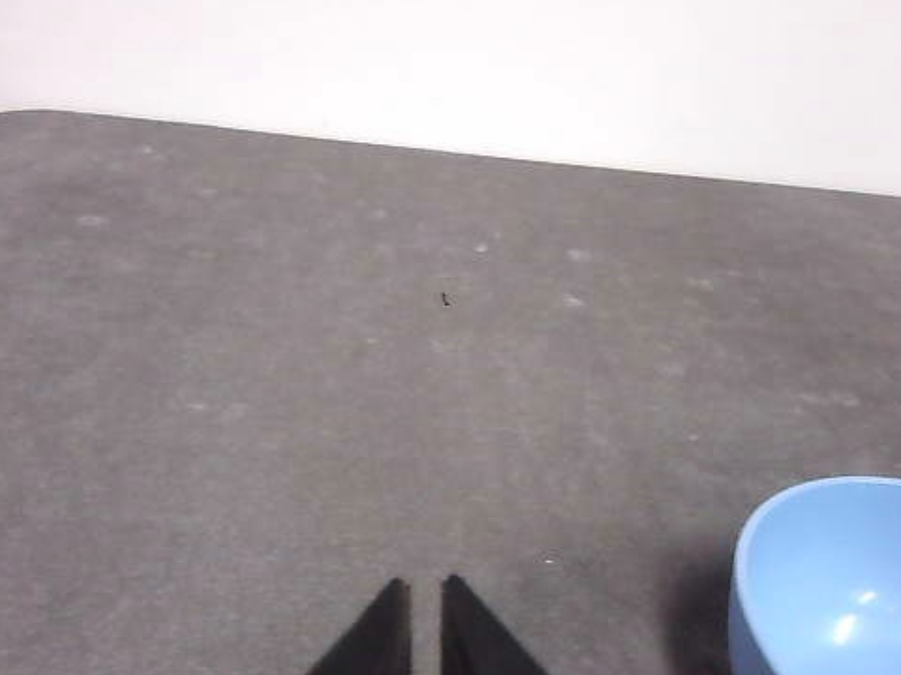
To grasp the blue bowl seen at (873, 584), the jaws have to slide right.
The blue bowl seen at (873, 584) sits 27.9 centimeters from the camera.
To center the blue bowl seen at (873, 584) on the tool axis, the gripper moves 14.5 centimeters to the right and 8.4 centimeters down.
